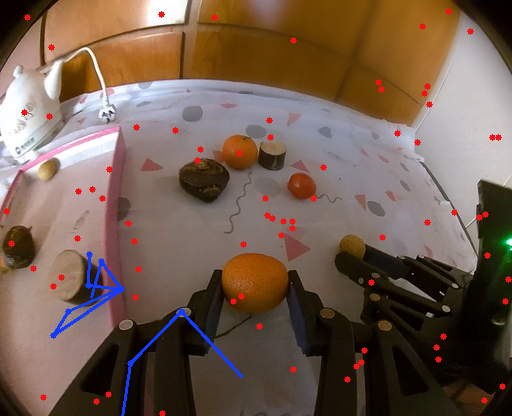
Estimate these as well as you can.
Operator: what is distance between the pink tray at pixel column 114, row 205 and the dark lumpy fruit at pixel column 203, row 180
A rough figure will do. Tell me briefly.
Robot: Around 8cm, point to point.
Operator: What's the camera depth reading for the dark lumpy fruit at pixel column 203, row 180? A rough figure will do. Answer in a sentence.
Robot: The depth is 16cm.
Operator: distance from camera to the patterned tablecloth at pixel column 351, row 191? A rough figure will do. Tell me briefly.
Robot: 24cm, roughly.
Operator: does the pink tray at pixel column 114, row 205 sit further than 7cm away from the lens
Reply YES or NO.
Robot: YES
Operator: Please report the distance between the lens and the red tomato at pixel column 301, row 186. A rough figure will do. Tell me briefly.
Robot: Depth: 19cm.
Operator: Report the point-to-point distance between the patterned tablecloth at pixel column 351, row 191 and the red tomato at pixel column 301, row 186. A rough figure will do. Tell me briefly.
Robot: ~9cm
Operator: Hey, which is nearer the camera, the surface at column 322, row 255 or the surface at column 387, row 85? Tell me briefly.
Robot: The surface at column 322, row 255, it seems.
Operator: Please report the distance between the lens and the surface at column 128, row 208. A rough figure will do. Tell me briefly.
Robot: Close to 15cm.
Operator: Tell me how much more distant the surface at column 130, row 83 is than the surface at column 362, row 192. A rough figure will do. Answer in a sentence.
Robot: My estimate is 4cm.
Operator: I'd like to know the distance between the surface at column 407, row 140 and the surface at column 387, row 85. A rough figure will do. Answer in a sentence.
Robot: My estimate is 18cm.
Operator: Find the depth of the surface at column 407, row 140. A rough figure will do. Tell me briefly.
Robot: Somewhere near 44cm.
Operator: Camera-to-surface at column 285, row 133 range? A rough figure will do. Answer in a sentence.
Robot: It's roughly 28cm from the lens.
